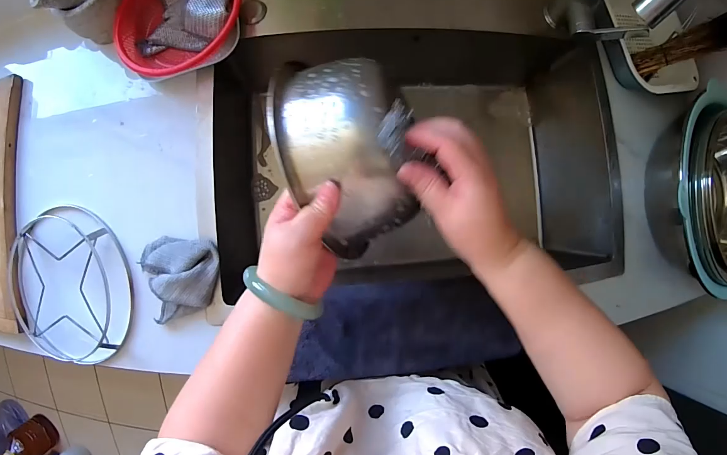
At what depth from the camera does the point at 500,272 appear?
289 mm

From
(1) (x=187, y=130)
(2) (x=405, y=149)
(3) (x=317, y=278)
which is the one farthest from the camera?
(1) (x=187, y=130)

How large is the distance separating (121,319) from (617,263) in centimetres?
69.6

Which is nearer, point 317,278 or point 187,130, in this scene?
point 317,278

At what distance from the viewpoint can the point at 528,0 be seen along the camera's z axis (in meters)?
0.502

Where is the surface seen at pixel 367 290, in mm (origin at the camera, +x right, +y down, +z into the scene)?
(4, 73, 441)

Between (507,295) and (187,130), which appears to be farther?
(187,130)

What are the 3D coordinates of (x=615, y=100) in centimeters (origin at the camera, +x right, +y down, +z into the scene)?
(38.8, -18.6, 47.8)

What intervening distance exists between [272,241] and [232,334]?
0.084m

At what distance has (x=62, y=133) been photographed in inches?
16.45

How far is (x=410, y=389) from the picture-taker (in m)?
0.348

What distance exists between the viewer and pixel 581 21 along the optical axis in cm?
39.7

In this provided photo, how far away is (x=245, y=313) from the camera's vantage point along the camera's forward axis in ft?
0.984

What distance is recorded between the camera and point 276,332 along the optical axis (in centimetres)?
30.5

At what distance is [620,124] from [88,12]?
75.0cm

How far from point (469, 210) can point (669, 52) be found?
45.5cm

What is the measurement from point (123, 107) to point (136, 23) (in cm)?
11.6

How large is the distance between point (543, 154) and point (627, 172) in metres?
0.203

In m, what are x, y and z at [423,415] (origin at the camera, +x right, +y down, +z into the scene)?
(0.051, 0.163, 0.305)

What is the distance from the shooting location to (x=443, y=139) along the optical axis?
27.6 centimetres

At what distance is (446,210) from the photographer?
28.4 cm

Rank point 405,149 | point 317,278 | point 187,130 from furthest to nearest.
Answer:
point 187,130, point 317,278, point 405,149
